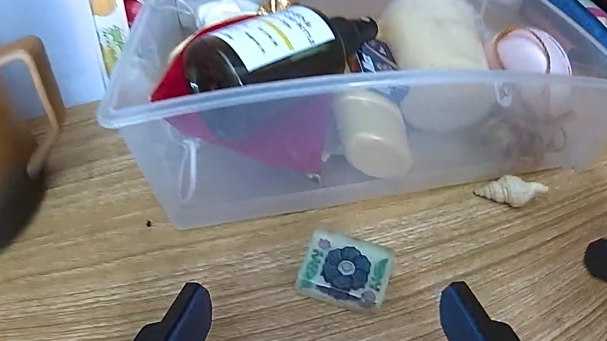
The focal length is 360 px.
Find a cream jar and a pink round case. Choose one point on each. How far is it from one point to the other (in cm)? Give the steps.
Cream jar: at (374, 135), depth ≈ 12.9 cm
Pink round case: at (533, 57), depth ≈ 16.4 cm
Gap across the image ≈ 11.2 cm
Depth gap = 16.4 - 12.9 = 3.5 cm
Total distance = sqrt(gap across the image^2 + depth gap^2) = sqrt(11.2^2 + 3.5^2) = 11.7 cm
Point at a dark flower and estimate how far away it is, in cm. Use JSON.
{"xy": [346, 270], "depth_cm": 13.5}
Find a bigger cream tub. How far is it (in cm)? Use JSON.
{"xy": [434, 37], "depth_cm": 16.3}
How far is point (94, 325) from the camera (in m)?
0.12
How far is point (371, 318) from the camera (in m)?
0.14
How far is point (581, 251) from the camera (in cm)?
15.9
